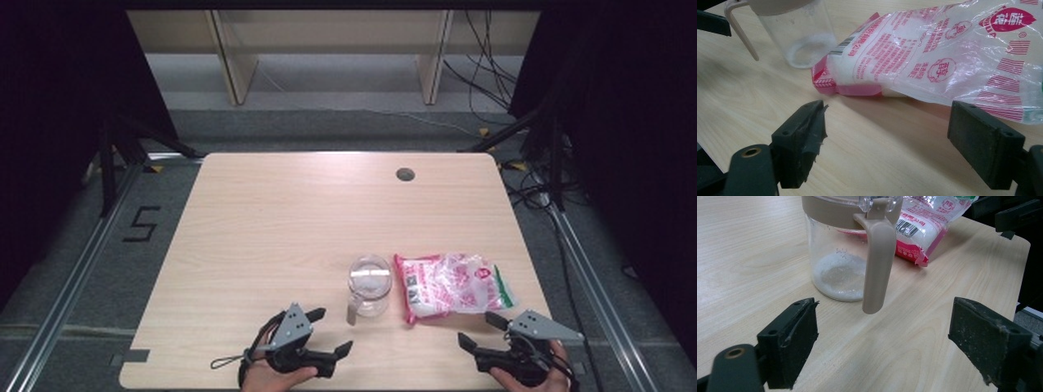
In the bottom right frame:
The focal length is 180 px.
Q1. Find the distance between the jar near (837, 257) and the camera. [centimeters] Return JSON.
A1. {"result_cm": 14.7}

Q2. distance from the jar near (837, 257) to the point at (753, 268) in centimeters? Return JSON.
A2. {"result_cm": 11.1}

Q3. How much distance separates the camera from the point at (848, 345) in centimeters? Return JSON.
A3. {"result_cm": 14.4}

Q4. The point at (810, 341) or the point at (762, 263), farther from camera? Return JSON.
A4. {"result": "point at (762, 263)"}

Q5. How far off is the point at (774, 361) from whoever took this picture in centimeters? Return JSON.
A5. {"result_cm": 6.4}

